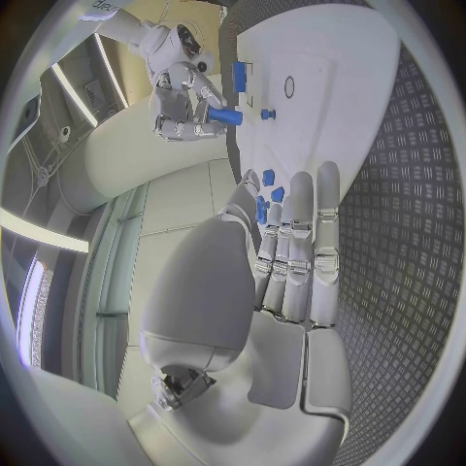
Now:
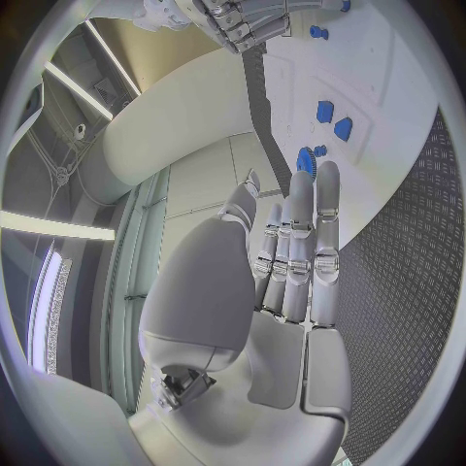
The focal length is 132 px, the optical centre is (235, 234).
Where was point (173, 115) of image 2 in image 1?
[155, 134]
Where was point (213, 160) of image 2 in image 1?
[190, 182]
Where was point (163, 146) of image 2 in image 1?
[143, 162]
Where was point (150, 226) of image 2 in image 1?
[125, 241]
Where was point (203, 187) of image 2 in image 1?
[179, 208]
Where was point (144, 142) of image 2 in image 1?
[125, 156]
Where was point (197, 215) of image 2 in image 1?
[172, 235]
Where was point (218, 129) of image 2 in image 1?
[197, 153]
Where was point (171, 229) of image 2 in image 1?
[145, 247]
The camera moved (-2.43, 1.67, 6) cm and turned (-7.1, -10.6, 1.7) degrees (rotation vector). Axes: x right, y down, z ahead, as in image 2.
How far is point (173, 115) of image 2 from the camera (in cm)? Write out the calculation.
Same point in image 1: (155, 134)
Lens distortion: too large to triangulate
Depth by eye ≈ 98.8 cm
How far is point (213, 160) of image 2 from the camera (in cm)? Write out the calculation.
Same point in image 1: (190, 182)
Lens distortion: too large to triangulate
Depth by eye ≈ 158.4 cm
